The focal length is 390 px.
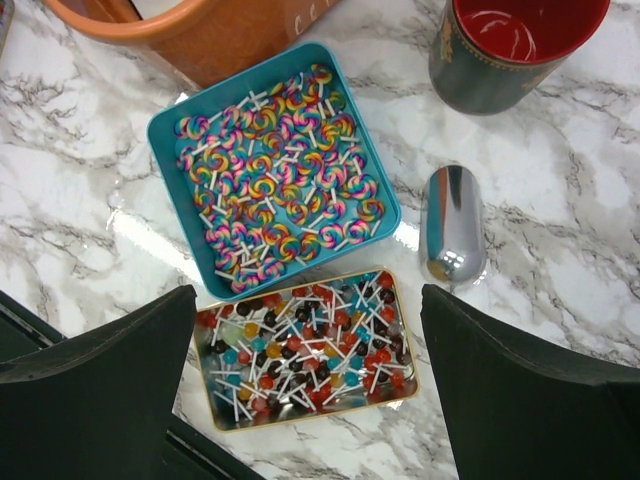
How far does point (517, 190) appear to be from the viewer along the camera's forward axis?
373 millimetres

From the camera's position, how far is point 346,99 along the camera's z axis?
0.38 metres

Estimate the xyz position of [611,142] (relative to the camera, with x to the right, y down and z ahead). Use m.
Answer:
(0.271, -0.093, 0.364)

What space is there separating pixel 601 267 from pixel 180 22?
0.40 m

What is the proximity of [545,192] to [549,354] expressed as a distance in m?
0.34

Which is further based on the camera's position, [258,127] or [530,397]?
[258,127]

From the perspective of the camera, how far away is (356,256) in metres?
0.39

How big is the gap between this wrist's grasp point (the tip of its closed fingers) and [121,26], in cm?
21.0

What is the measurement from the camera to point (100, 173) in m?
0.42

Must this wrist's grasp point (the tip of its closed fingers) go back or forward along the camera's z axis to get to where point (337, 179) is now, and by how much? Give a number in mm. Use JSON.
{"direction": "forward", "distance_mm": 220}

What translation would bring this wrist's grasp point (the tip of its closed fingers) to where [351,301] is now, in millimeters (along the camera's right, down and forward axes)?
(33, 37, 224)

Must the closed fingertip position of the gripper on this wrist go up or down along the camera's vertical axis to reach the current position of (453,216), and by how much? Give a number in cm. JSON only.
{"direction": "up", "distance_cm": 4.3}

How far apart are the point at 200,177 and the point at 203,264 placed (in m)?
0.09

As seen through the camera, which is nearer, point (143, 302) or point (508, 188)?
point (508, 188)

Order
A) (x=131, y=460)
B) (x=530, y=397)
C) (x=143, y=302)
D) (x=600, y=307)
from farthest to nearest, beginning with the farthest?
(x=143, y=302), (x=600, y=307), (x=131, y=460), (x=530, y=397)

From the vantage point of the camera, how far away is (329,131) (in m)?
0.38

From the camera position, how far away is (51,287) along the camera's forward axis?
425 mm

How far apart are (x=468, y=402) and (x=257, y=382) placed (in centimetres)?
31.8

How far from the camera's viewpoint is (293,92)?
1.258 ft

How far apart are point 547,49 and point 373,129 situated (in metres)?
0.16

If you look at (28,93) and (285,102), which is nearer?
(285,102)

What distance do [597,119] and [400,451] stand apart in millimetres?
370

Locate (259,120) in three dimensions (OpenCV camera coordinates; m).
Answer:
(-0.062, -0.118, 0.382)

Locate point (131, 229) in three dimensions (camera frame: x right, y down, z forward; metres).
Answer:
(-0.203, -0.013, 0.415)

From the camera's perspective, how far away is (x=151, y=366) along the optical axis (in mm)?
111

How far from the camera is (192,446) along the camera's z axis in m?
0.41

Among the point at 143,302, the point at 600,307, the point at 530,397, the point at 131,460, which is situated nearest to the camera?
the point at 530,397
